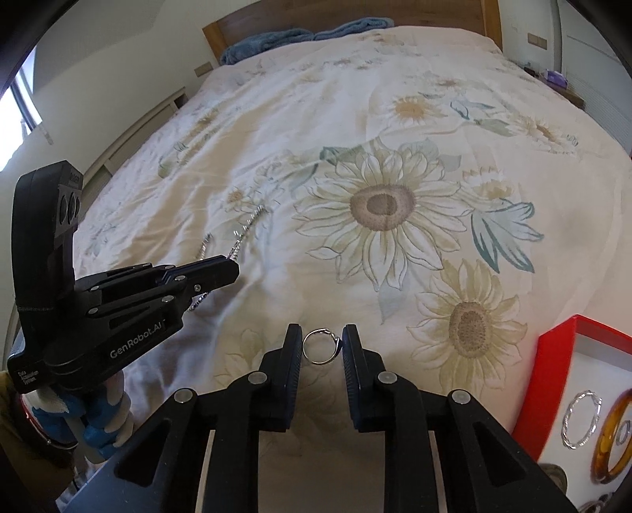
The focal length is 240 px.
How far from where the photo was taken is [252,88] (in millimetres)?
566

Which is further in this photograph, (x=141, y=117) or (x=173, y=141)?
(x=141, y=117)

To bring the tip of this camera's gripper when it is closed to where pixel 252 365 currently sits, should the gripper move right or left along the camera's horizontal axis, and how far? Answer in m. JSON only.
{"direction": "left", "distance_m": 0.046}

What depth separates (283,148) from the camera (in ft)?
0.879

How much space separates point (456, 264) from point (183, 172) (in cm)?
32.9

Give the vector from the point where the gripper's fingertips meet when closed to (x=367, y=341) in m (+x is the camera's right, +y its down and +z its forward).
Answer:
(0.025, 0.005, 0.005)

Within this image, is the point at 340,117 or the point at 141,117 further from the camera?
the point at 141,117

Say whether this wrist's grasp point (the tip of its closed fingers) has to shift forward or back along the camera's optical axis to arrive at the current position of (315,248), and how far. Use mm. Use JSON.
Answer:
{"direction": "forward", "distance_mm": 43}

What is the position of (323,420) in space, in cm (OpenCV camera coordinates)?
(0.1, 8.4, 11.8)

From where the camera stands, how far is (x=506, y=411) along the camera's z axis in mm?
85

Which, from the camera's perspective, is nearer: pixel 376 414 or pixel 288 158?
pixel 376 414

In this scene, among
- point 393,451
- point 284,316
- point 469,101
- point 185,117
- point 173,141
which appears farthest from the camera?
point 185,117

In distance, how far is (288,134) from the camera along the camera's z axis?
289mm

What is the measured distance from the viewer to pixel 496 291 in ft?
0.395

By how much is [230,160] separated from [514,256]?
1.092 ft

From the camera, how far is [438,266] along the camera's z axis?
14.1 cm

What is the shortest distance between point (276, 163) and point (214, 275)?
155 millimetres

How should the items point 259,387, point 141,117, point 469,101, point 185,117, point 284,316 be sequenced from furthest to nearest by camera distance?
1. point 141,117
2. point 185,117
3. point 469,101
4. point 284,316
5. point 259,387

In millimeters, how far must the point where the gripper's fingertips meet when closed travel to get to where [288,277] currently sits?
53

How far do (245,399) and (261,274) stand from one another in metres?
0.119

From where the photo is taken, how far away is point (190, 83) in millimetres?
1332

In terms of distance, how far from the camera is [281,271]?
17.1 cm

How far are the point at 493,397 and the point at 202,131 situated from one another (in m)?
0.630

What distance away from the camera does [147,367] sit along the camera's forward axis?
6.42 inches

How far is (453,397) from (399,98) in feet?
1.256

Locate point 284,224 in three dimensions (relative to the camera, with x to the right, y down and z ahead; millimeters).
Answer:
(-30, -36, 193)

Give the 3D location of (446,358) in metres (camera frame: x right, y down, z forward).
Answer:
(0.068, 0.049, 0.114)
